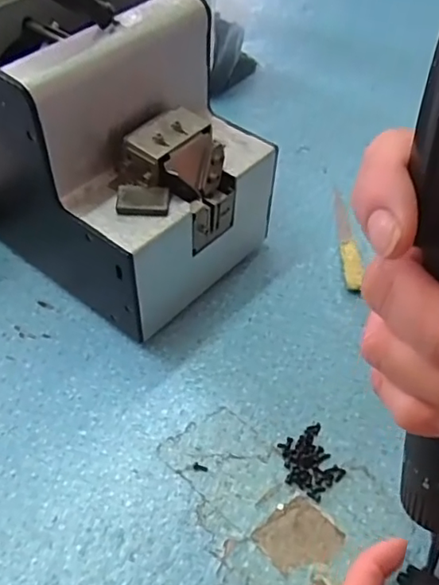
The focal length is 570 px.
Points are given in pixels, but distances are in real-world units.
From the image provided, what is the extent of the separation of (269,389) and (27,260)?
7.41 inches

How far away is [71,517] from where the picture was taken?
0.277 metres

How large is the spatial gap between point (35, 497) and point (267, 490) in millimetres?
120

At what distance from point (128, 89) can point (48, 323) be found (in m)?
0.148

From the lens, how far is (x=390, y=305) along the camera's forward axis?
168 mm

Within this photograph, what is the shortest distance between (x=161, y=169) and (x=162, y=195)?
0.013 m

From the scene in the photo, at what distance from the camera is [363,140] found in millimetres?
497

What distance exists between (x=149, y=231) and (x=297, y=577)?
0.187 m

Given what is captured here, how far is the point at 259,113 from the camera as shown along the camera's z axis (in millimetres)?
515

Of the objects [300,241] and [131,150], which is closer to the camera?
[131,150]

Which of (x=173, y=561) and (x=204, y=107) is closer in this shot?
(x=173, y=561)

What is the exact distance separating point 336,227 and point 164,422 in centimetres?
20.3

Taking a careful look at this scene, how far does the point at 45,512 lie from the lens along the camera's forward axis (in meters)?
0.279

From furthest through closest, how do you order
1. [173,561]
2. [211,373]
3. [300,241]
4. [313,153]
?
[313,153] > [300,241] > [211,373] > [173,561]

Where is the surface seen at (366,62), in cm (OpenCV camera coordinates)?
(14.2, -22.2, 57.7)

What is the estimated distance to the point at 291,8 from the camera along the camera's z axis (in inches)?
25.61

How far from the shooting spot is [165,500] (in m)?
0.285

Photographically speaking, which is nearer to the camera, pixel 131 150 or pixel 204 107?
pixel 131 150

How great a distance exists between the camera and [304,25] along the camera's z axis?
629 millimetres

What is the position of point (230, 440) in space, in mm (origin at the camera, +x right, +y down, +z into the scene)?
(6, 82, 309)

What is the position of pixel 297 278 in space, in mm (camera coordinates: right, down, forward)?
(53, -9, 391)

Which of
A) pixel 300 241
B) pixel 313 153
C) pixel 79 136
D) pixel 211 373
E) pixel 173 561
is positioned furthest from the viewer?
pixel 313 153

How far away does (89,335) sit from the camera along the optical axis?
0.354 meters
